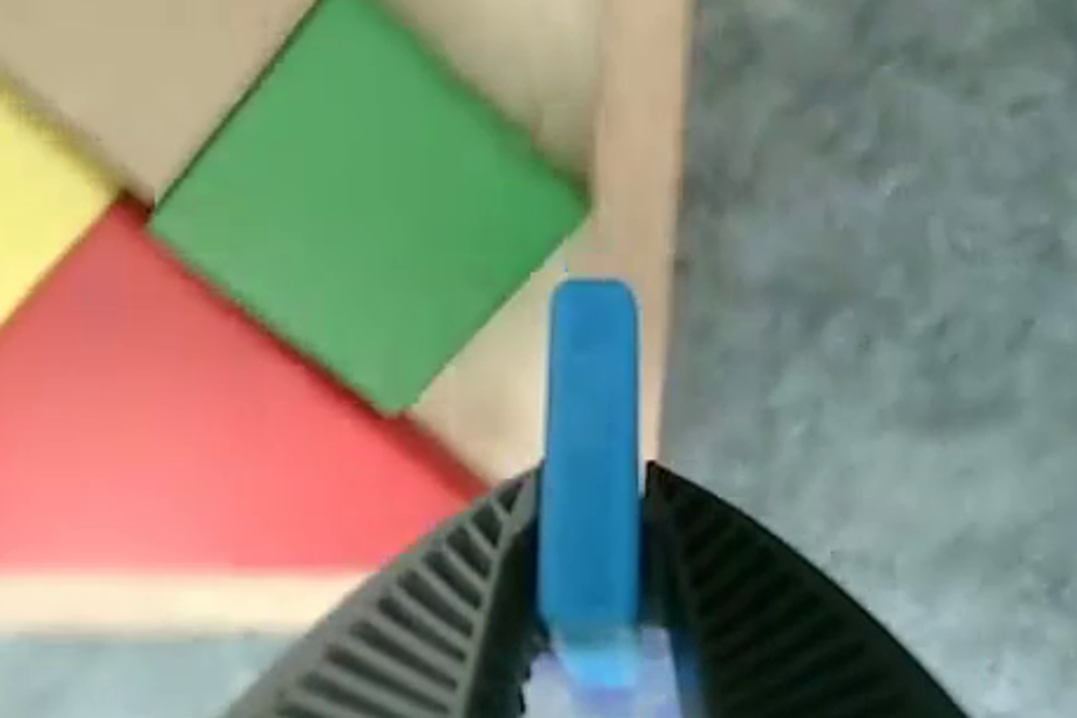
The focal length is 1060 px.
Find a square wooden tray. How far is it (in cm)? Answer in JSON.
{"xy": [646, 109], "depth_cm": 11.8}
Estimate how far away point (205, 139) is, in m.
0.113
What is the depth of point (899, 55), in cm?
11.9
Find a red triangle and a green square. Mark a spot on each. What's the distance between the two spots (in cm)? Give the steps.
Red triangle: at (165, 437), depth ~ 12.8 cm
Green square: at (364, 191), depth ~ 11.6 cm
Difference across the image ~ 3.9 cm
Depth difference = 12.8 - 11.6 = 1.2 cm
Total distance = sqrt(difference across the image**2 + depth difference**2) = sqrt(3.9**2 + 1.2**2) = 4.1 cm
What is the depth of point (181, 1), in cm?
10.6
